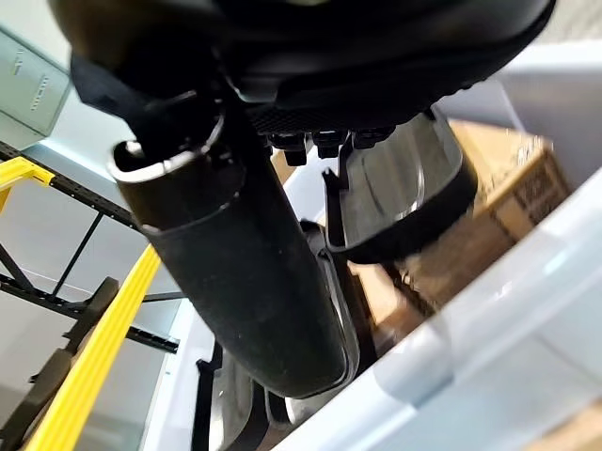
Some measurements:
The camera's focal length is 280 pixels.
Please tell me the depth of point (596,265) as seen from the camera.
4.9 inches.
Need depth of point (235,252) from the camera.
2.4 inches.
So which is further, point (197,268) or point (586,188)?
Point (586,188).
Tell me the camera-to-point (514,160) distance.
8.2 inches.
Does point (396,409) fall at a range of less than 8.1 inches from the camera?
Yes.
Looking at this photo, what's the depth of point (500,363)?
5.8 inches.
